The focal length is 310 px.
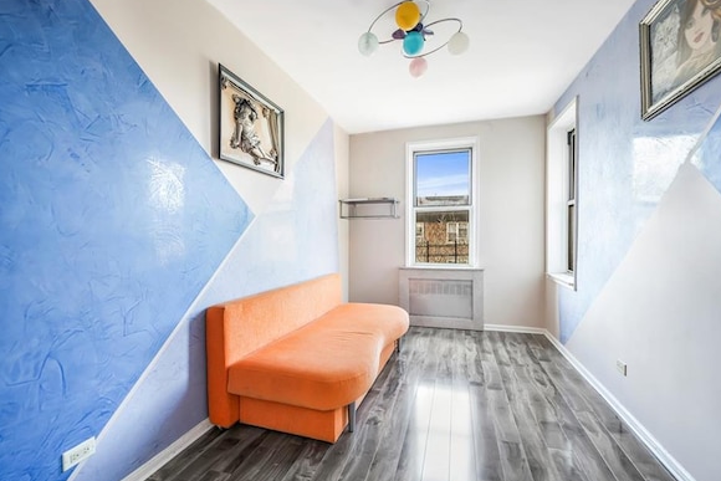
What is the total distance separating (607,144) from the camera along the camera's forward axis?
2.34 meters

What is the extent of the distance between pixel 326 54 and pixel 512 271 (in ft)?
10.2

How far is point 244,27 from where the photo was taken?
2.17m

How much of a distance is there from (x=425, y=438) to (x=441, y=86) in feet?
9.53

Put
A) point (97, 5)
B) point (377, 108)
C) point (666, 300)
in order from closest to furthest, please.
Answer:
point (97, 5) → point (666, 300) → point (377, 108)

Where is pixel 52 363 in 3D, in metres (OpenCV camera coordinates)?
(-1.17, 0.47, 1.16)

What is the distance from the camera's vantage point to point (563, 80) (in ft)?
9.68

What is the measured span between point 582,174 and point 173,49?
126 inches

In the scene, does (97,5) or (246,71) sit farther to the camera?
(246,71)

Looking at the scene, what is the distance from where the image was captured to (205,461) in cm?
159

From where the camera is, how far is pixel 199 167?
1.86 m

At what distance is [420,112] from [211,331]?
313cm

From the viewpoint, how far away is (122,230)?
1.42 meters

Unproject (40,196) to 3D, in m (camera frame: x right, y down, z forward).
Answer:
(-1.18, -0.16, 1.14)

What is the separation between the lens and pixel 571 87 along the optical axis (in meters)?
3.02

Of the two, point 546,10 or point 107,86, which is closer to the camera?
point 107,86

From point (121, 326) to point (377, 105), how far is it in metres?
3.02

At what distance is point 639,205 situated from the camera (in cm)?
193

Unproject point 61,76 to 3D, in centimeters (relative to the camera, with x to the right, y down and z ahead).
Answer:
(-116, -64, 122)

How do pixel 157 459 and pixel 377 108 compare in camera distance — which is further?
pixel 377 108

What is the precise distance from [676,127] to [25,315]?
2.94 meters

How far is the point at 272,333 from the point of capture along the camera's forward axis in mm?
2232

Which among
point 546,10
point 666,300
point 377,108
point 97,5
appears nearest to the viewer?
point 97,5
